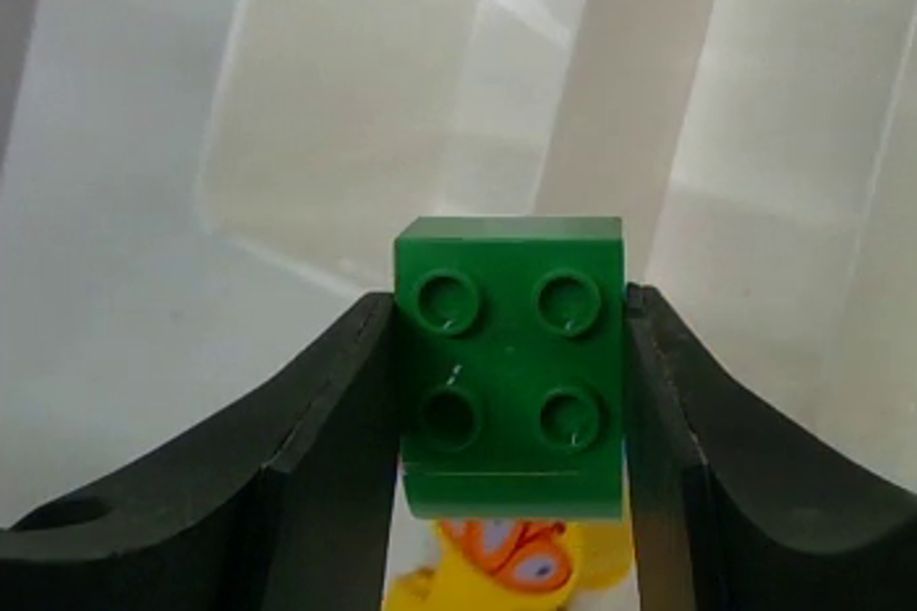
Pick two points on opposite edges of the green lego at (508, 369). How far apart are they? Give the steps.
Actual size ≈ 4.2 cm
Opposite edges: (508, 218), (508, 515)
Size in pixels = 515 - 218 = 297 px
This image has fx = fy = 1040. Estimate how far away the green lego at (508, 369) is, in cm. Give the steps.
Depth = focal length * actual size / size in pixels = 1040 * 4.2 / 297 = 14.7 cm
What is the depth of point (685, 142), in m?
0.312
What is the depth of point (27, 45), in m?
0.650
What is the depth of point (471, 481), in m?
0.143
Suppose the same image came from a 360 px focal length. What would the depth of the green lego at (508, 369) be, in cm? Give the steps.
Depth = focal length * actual size / size in pixels = 360 * 4.2 / 297 = 5.1 cm
